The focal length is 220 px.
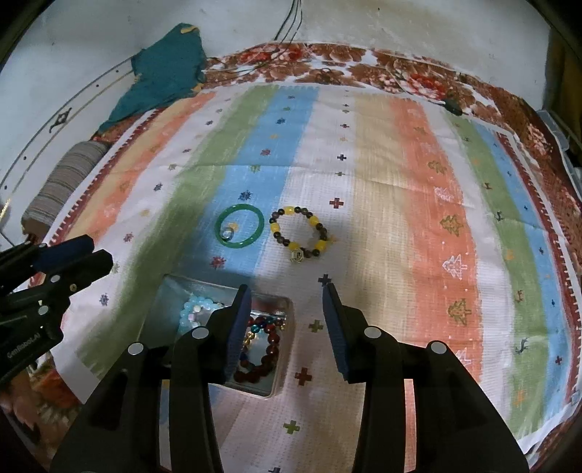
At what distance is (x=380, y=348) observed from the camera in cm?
6.8

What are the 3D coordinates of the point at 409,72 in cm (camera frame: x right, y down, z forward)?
(41.7, -57.9, 54.3)

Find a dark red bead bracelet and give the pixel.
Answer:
[267,346]

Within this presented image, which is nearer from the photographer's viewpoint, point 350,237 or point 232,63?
point 350,237

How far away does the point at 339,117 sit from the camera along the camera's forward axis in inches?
17.51

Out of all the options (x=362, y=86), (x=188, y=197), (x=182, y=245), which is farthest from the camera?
(x=362, y=86)

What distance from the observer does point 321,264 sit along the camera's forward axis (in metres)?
0.27

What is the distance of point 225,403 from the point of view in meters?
0.18

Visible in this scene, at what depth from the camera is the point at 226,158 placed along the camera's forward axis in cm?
39.9

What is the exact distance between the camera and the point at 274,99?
0.52 metres

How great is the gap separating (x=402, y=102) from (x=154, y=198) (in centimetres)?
65.3

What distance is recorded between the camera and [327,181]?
337 mm

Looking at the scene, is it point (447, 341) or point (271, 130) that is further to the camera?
point (271, 130)

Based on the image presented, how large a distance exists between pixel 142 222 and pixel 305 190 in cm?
28.6

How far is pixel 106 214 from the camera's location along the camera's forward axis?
0.36 meters

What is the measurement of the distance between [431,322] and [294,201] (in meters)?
0.25

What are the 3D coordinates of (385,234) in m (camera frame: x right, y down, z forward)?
(0.128, -0.005, 0.282)

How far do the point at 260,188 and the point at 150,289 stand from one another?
226mm
